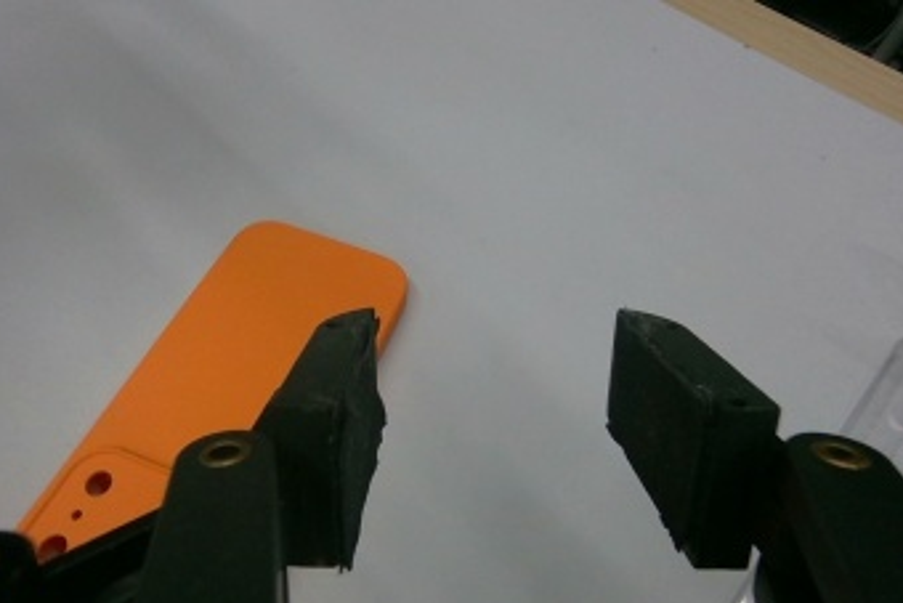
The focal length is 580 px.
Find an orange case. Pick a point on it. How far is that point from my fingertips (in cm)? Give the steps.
Where the fingertips would meet: pixel (490, 362), depth ≈ 11.2 cm
Orange case: pixel (290, 277), depth ≈ 22.3 cm
Forward = object depth - fingertip depth = 22.3 - 11.2 = 11.1 cm
Right of the fingertips ≈ -6.8 cm
Down from the fingertips ≈ -2.5 cm
Distance = sqrt(forward^2 + right^2 + down^2) = sqrt(11.1^2 + (-6.8)^2 + (-2.5)^2) = 13.3 cm
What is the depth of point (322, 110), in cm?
29.3
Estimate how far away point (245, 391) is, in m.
0.20
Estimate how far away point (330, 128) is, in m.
0.29
